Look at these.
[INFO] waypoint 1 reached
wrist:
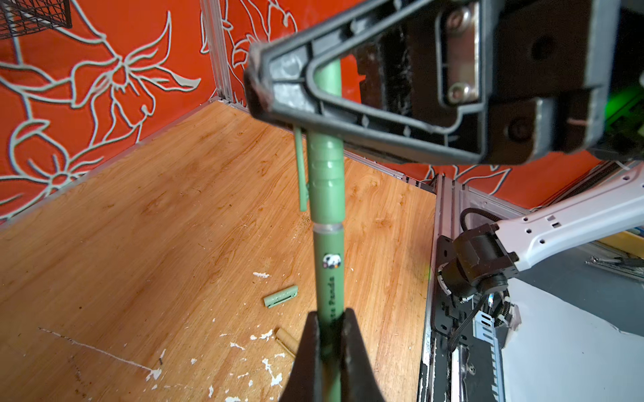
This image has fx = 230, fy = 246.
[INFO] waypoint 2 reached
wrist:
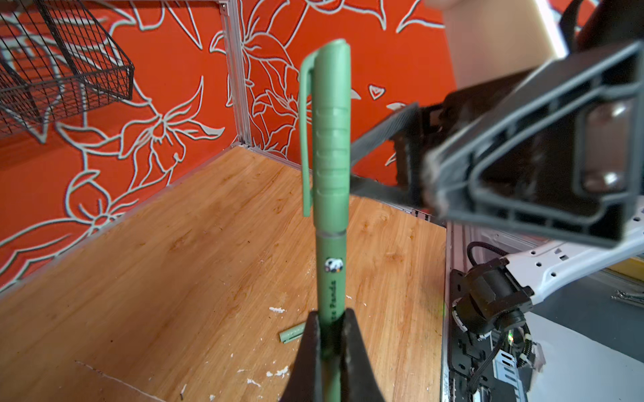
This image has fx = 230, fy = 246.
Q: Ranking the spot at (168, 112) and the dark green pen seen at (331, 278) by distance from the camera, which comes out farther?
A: The spot at (168, 112).
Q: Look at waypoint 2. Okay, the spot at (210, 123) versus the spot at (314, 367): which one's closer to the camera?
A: The spot at (314, 367).
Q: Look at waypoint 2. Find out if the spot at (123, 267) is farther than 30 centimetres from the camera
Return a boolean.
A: True
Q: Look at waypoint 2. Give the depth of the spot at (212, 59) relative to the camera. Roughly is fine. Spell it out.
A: Sixty-three centimetres.
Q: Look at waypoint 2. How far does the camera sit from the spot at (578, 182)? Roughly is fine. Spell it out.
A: Eight centimetres.
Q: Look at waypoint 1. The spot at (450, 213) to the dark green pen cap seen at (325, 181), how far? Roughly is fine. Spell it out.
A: Sixty centimetres.
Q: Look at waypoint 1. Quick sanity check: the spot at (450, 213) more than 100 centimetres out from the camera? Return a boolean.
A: False
